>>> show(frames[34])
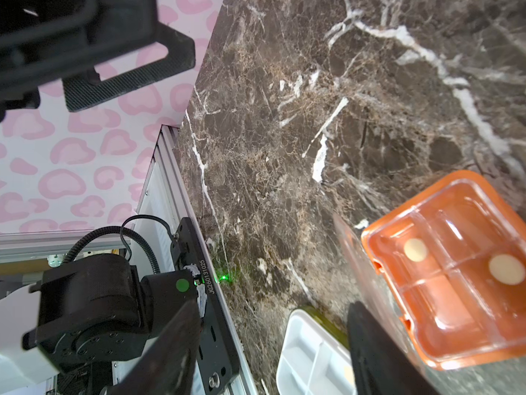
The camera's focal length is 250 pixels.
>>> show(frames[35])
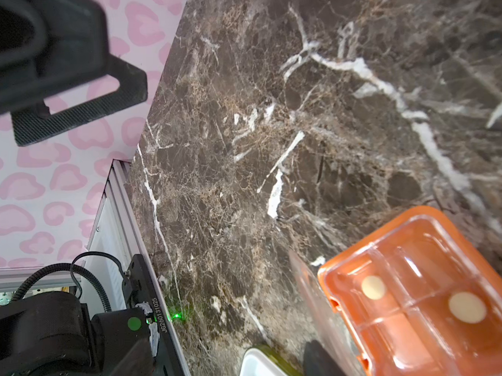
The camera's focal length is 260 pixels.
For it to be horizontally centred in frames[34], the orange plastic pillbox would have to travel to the left.
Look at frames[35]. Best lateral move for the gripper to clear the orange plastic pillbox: left.
